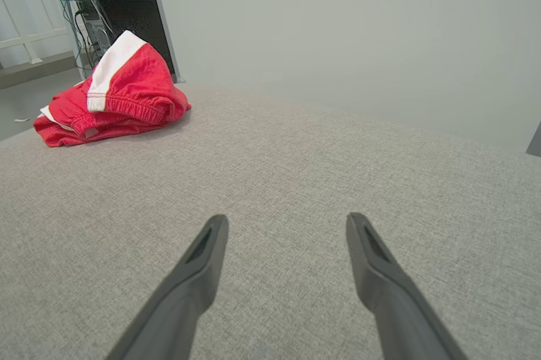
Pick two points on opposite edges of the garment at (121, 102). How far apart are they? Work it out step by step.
Physical size ≈ 13.6 cm
Opposite edges: (77, 144), (165, 62)
Size in the image = √((165 - 77)² + (144 - 62)²) = 120 px
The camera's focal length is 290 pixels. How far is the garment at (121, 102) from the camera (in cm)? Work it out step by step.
Depth = focal length × physical size / size in the image = 290 × 13.6 / 120 = 32.9 cm
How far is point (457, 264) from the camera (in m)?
0.162
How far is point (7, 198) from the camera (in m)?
0.258
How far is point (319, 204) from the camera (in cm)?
20.9
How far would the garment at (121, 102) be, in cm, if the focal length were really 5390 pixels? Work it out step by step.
Depth = focal length × physical size / size in the image = 5390 × 13.6 / 120 = 610.9 cm
